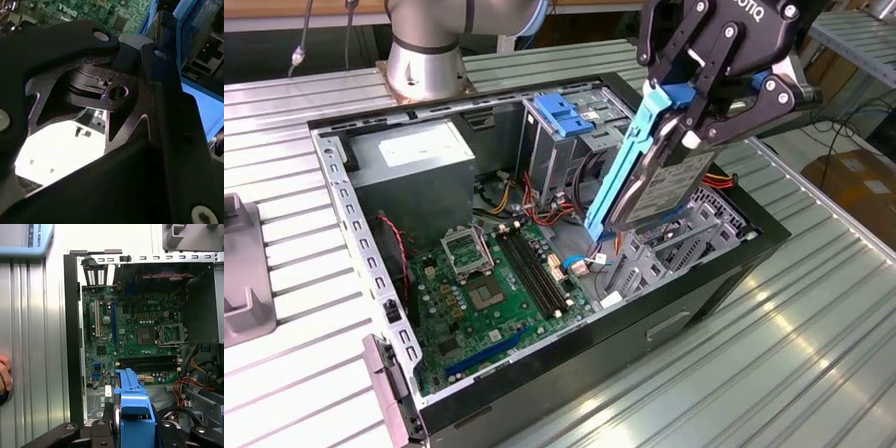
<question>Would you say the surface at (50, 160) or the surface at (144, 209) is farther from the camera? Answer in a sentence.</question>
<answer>Between the surface at (50, 160) and the surface at (144, 209), the more distant from the lens is the surface at (50, 160).</answer>
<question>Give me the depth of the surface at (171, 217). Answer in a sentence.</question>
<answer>In this image, the depth of the surface at (171, 217) is roughly 6.4 cm.</answer>
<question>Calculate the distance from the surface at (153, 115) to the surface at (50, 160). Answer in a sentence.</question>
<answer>The surface at (153, 115) and the surface at (50, 160) sit about 61.7 cm from each other.</answer>
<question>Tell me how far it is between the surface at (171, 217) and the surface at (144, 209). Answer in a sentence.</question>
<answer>The estimated distance from the surface at (144, 209) to the surface at (171, 217) is 0.8 cm.</answer>
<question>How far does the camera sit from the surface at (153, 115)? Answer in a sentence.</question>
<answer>Relative to the camera, the surface at (153, 115) sits at a depth of 8.8 cm.</answer>
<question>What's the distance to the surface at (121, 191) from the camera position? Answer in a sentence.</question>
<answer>Measured from the camera, the surface at (121, 191) is 7.3 cm away.</answer>
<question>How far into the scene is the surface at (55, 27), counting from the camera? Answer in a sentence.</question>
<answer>The range from the camera to the surface at (55, 27) is 10.3 cm.</answer>
